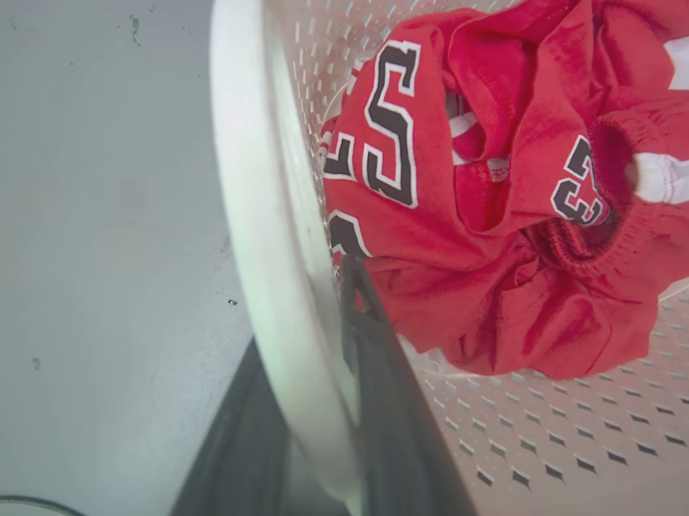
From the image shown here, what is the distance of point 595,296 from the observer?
18.9 cm

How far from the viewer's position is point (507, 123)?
166 millimetres

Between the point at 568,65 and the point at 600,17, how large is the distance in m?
0.03

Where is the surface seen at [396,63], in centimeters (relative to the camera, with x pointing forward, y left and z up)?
(16.4, -2.4, 9.0)

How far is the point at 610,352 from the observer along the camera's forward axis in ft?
0.62

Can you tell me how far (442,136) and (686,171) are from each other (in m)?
0.11

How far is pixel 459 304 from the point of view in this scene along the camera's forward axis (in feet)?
0.64

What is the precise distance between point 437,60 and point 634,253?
0.432ft

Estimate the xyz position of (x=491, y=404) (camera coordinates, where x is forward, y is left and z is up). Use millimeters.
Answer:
(189, -75, -75)

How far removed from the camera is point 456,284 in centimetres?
19.4

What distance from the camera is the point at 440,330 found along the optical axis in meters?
0.20

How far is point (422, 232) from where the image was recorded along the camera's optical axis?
18.1cm

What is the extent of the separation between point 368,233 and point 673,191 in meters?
0.14

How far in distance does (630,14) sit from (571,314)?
145 mm

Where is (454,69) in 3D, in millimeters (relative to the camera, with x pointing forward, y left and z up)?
(159, -49, 85)

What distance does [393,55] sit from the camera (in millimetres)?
165

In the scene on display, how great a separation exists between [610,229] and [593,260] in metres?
0.02

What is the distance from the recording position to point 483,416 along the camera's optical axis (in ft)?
0.60
